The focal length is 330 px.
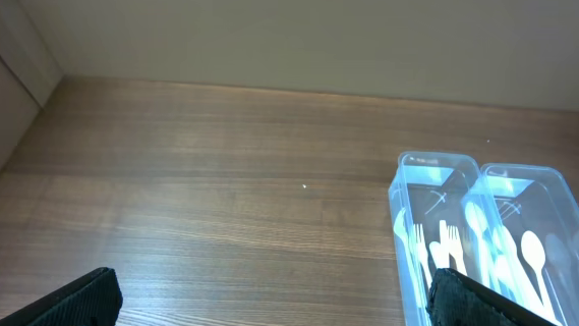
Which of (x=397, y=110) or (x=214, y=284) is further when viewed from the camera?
(x=397, y=110)

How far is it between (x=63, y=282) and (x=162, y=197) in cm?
20.5

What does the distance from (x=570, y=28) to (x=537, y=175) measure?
28.1cm

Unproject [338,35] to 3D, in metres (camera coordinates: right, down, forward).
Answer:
(0.095, -0.250, 0.651)

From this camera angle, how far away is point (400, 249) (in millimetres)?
562

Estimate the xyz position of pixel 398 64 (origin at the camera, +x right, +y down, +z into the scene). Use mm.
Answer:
(227, -206, 701)

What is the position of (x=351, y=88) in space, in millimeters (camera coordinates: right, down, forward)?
(141, -171, 764)

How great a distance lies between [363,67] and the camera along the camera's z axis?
714mm

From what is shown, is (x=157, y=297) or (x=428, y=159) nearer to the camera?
(x=157, y=297)

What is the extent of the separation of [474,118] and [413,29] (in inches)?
10.36

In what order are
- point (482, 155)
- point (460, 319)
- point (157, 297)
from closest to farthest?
1. point (460, 319)
2. point (157, 297)
3. point (482, 155)

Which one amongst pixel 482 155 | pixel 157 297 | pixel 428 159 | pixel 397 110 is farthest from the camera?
pixel 397 110

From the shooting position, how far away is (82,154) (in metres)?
0.66

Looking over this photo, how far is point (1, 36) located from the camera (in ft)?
1.99

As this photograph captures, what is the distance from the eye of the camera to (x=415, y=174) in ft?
2.00

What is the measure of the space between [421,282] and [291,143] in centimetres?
35.0

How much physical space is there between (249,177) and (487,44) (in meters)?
0.53

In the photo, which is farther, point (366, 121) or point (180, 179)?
point (366, 121)

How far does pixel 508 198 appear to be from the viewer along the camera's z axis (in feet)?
2.06

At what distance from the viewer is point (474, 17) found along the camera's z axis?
60.2 centimetres

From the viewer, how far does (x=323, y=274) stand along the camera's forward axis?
1.773ft

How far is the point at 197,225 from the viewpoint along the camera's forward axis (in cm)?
58.0

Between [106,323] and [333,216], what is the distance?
532mm
